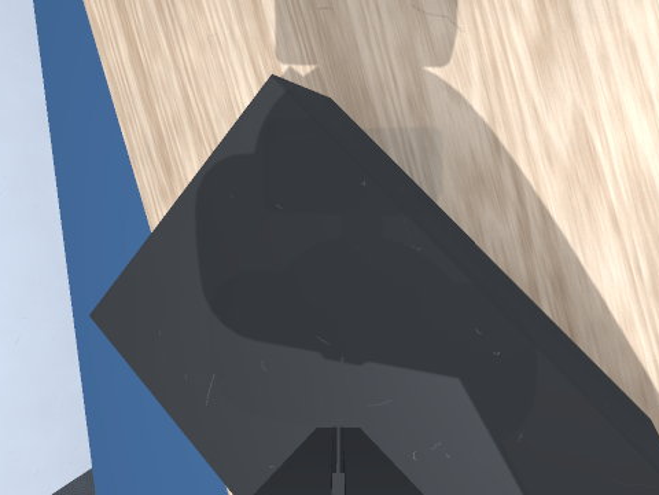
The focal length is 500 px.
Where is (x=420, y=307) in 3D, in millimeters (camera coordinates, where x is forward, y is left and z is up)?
(192, -35, -23)

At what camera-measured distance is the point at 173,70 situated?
0.981ft

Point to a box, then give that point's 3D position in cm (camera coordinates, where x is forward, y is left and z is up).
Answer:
(360, 326), at (20.3, -1.3, -3.2)

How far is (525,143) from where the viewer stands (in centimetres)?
23.4

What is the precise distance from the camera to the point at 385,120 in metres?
0.257

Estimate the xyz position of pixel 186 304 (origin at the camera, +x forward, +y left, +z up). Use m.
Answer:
(0.233, 0.067, -0.026)

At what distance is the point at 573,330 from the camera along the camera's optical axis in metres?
0.236

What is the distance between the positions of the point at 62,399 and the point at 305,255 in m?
0.620

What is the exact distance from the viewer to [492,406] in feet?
0.614

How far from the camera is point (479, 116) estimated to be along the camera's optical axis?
0.786ft

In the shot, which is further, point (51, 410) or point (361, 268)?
point (51, 410)

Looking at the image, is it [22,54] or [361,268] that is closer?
[361,268]

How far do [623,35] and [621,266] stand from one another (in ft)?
0.331

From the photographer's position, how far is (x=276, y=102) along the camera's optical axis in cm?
20.4

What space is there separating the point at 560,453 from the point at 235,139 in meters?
0.176

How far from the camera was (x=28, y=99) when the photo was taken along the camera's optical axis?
0.641 metres

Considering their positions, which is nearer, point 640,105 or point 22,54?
point 640,105

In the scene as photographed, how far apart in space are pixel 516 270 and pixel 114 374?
0.897ft
